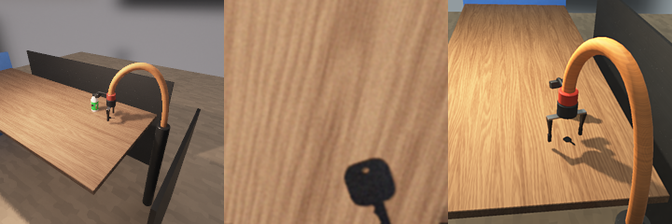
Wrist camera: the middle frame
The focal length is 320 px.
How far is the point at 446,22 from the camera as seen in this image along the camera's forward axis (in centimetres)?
15.4

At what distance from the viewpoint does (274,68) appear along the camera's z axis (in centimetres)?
16.3

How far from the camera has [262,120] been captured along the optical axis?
0.169 metres

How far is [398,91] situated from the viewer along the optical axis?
6.40 inches
